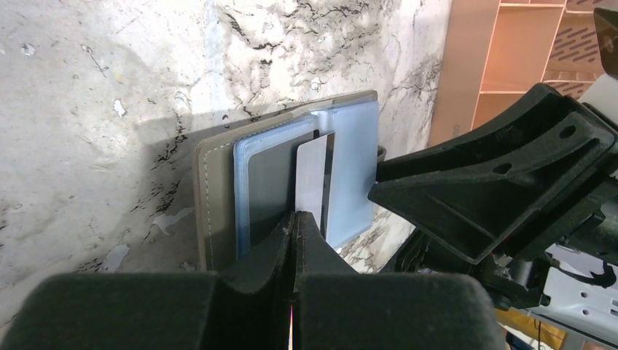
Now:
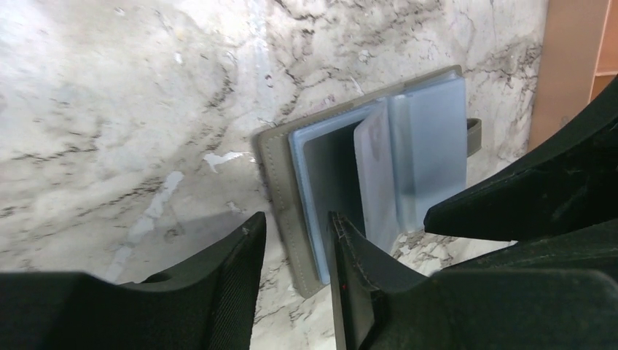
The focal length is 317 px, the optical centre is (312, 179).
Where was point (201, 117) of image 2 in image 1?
[149, 175]
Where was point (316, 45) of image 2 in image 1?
[273, 76]
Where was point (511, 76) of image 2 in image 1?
[421, 90]
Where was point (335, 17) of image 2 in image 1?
[292, 45]
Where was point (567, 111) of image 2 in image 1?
[458, 121]
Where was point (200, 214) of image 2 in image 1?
hidden
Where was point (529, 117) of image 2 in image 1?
[430, 124]
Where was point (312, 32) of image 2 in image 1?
[270, 62]
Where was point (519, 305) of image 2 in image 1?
on the gripper
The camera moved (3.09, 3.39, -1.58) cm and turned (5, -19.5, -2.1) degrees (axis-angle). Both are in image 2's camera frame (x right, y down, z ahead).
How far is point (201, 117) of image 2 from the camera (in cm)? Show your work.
In image 1: (149, 175)
Lens distortion: small
With the camera's turn undone = (149, 175) rotated by (-5, 19.5, 2.1) degrees = (269, 198)
Disparity in y = 198 - 117 = 81 px
Pixels from centre = 198 - 179 = 19 px
Depth = (focal length * move down - pixels from centre * move ahead) / disparity = (317 * 3.39 - 19 * (-1.58)) / 81 = (1074.63 - (-30.02)) / 81 = 1104.65 / 81 = 13.6 cm
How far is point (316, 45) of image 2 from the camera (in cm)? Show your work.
In image 1: (273, 76)
Lens distortion: small
With the camera's turn undone = (273, 76) rotated by (-5, 19.5, 2.1) degrees = (385, 105)
Disparity in x = 385 - 316 = 69 px
Pixels from centre = 385 - 312 = 73 px
Depth = (focal length * move right - pixels from centre * move ahead) / disparity = (317 * 3.09 - 73 * (-1.58)) / 69 = (979.53 - (-115.34)) / 69 = 1094.87 / 69 = 15.9 cm
